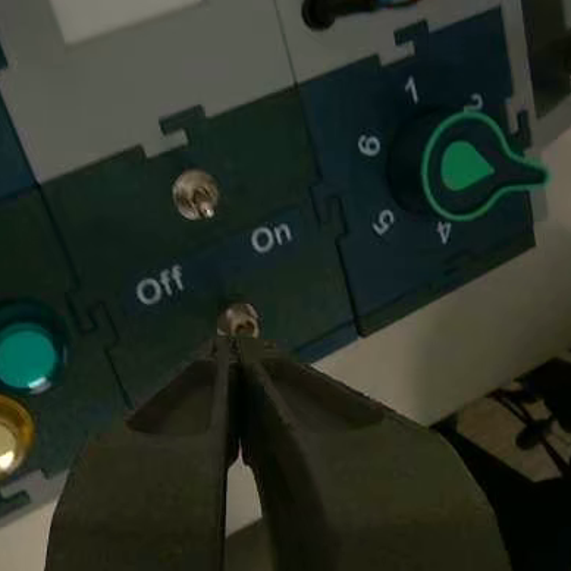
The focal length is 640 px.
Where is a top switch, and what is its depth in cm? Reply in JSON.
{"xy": [197, 195], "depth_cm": 22.7}
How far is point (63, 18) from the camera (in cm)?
20.0
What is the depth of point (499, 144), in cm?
24.8
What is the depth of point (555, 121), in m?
0.283
